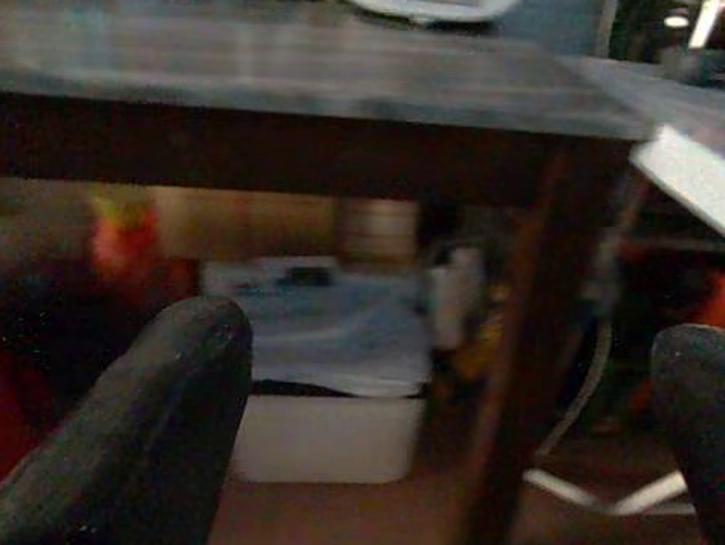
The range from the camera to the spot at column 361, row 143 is 50.7 cm.
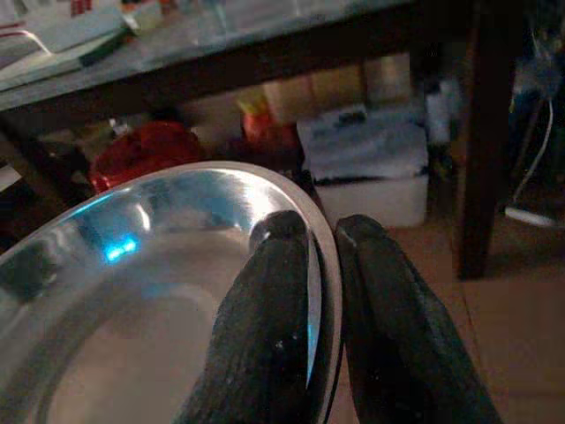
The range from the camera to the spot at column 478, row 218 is 77.5 cm.
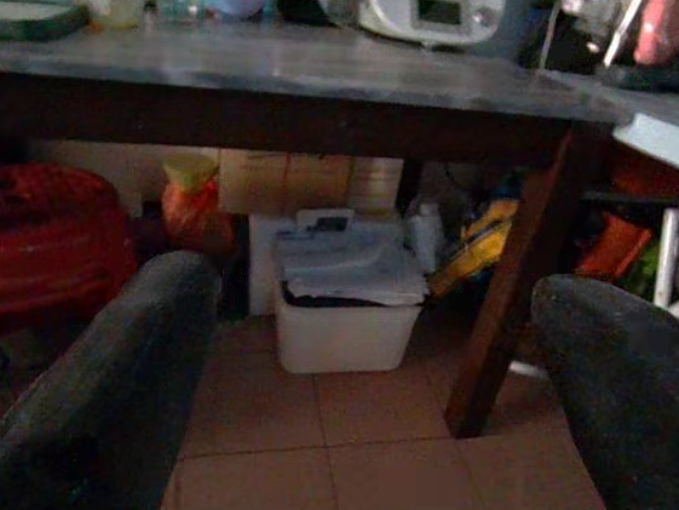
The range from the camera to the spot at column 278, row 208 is 118.6 cm.
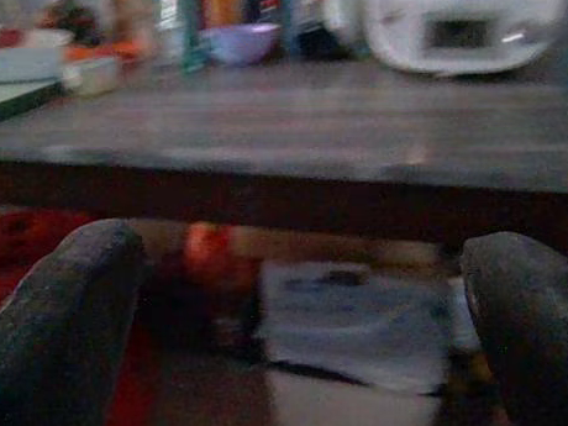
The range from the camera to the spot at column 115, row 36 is 107.0 cm.
